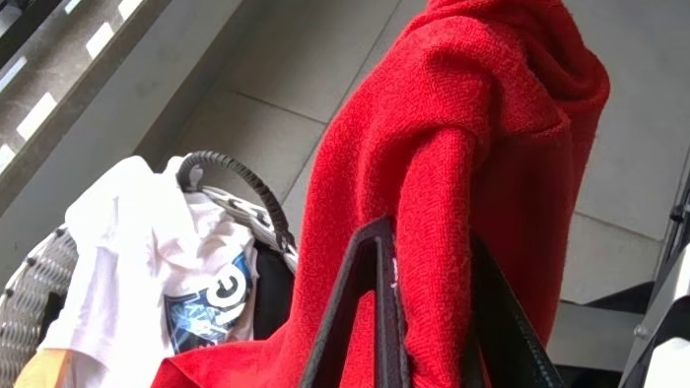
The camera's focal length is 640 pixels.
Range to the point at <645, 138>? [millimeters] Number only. 1135
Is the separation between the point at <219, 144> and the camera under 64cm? no
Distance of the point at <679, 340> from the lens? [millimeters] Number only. 437
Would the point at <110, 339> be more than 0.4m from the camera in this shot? yes
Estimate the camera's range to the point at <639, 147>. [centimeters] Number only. 112.6
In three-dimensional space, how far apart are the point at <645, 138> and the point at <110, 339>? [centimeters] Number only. 94.6
